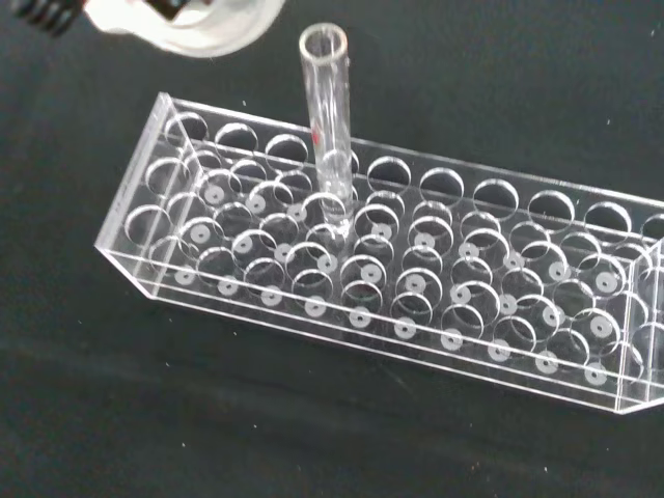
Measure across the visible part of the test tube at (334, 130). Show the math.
Real span ≈ 1.5 cm
Edges: (311, 133), (350, 129)
Apparent span = √((350 - 311)² + (133 - 129)²) = 39 px
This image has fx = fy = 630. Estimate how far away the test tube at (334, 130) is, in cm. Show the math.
Distance from the camera = focal length · real span / apparent span = 630 · 1.5 / 39 = 24.2 cm
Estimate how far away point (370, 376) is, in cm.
31.9
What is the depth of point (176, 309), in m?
0.33
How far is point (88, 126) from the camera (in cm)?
37.5
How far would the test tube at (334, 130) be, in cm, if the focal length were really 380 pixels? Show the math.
Distance from the camera = focal length · real span / apparent span = 380 · 1.5 / 39 = 14.6 cm
